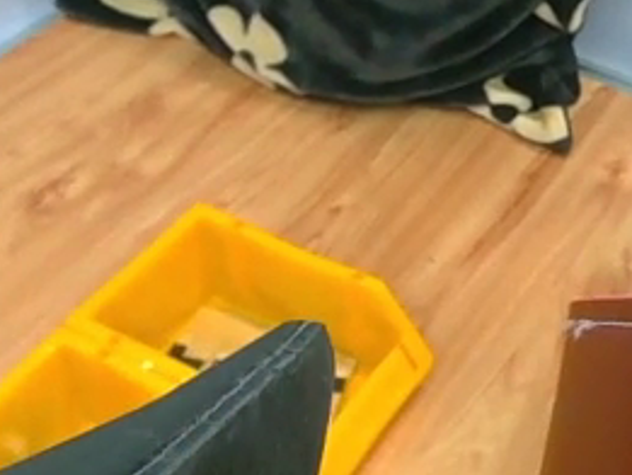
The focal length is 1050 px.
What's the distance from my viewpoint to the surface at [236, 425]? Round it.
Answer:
0.12 m
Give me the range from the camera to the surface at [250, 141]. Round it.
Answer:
0.88 m
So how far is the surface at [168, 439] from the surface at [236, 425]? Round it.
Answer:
0.01 m
